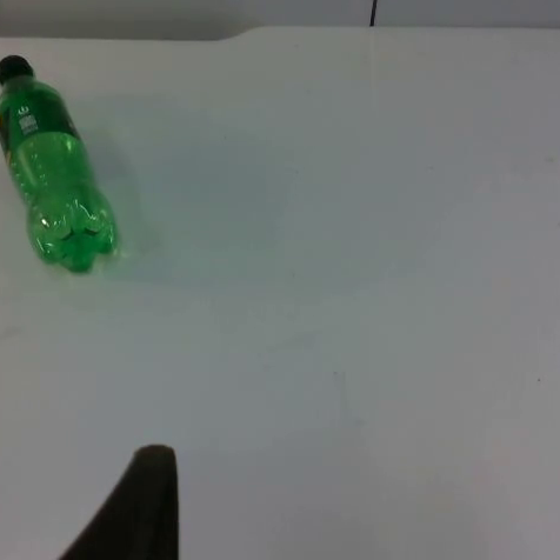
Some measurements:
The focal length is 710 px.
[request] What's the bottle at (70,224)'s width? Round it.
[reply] 2 in
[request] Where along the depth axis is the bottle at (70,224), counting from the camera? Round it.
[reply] 20 in
